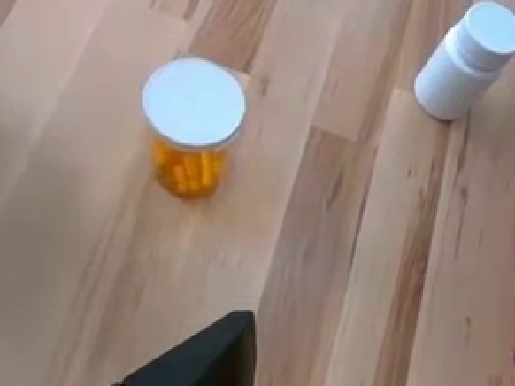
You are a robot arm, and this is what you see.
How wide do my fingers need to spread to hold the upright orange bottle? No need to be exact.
4 cm
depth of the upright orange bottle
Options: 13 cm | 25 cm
25 cm
